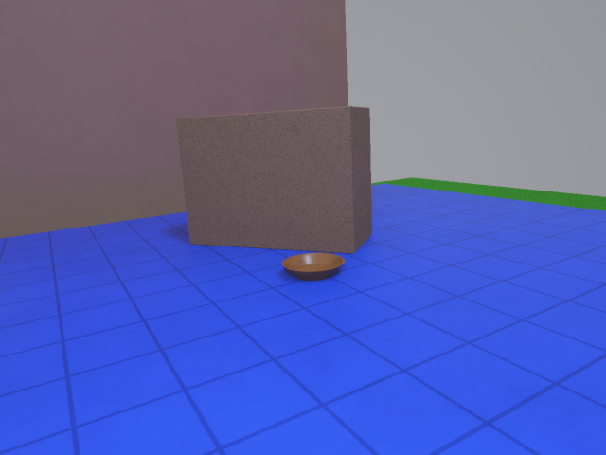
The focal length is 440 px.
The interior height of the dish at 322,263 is 0.8cm.
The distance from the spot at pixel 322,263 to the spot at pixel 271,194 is 9.5cm.
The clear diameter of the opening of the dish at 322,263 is 5.0cm.
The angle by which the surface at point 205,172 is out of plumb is 0°.
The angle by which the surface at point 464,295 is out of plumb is 90°.
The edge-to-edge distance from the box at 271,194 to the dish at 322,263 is 3.5cm.
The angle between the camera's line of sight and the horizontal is 13°.
